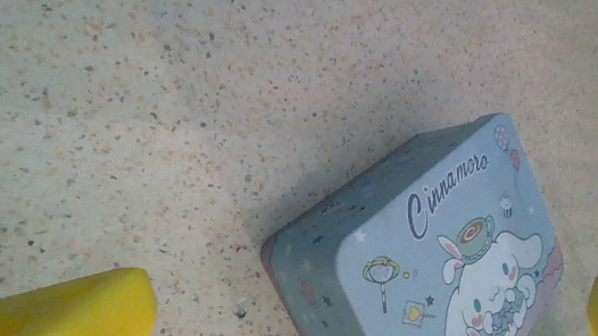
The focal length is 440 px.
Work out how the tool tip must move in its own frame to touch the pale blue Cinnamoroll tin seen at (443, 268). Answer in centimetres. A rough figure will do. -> right by 4, then down by 10, then forward by 11
